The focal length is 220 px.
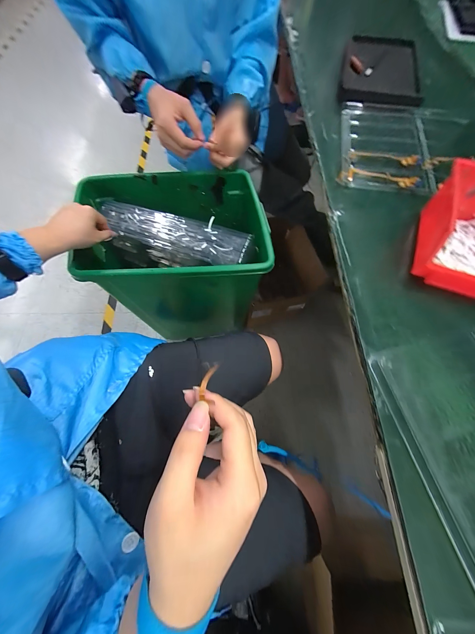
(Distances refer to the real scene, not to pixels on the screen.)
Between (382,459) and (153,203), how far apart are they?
747 millimetres

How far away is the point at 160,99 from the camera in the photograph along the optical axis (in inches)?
17.74

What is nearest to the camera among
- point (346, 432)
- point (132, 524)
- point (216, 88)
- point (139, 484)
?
point (132, 524)

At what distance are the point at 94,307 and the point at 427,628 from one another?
4.212ft

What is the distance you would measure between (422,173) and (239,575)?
2.236ft

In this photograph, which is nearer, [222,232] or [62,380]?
[62,380]

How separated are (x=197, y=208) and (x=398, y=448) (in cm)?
69.3

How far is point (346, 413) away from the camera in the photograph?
2.981 feet

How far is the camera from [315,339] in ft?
3.31

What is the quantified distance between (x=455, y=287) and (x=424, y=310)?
0.04 meters

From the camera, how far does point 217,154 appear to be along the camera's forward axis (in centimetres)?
49.7

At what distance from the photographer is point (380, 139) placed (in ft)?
1.35

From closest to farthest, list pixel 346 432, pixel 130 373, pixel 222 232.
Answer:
1. pixel 130 373
2. pixel 222 232
3. pixel 346 432

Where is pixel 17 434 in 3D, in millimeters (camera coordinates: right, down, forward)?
(-179, 95, 180)

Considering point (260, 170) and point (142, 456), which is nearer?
point (142, 456)

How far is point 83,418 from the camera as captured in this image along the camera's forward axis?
287 millimetres

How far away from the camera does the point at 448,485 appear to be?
206 mm

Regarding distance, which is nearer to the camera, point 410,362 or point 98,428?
point 410,362

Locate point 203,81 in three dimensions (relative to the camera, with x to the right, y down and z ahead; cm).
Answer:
(-9.0, -62.3, 58.5)

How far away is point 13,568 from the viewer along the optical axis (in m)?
0.17

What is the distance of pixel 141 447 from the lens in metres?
0.34

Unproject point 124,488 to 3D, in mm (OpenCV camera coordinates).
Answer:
(-153, 232, 300)

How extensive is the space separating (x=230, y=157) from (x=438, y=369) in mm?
544
